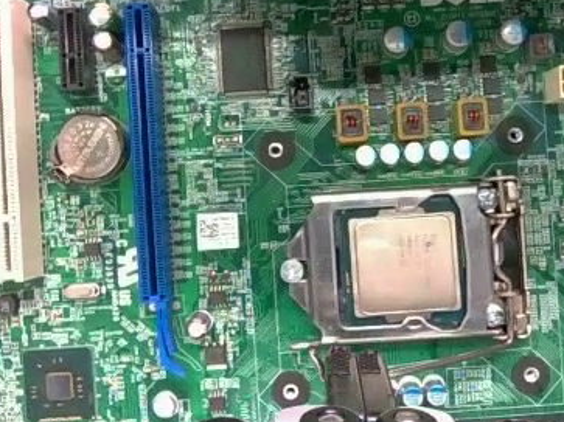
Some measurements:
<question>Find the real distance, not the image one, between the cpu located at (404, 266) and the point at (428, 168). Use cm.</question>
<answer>3.2 centimeters</answer>
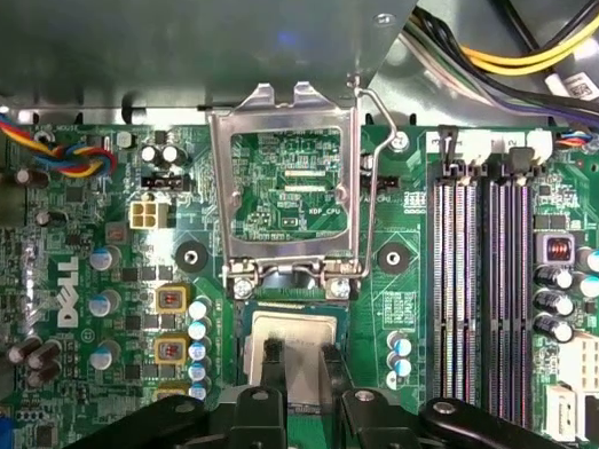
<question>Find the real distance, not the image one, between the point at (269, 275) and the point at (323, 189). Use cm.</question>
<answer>3.8 centimeters</answer>
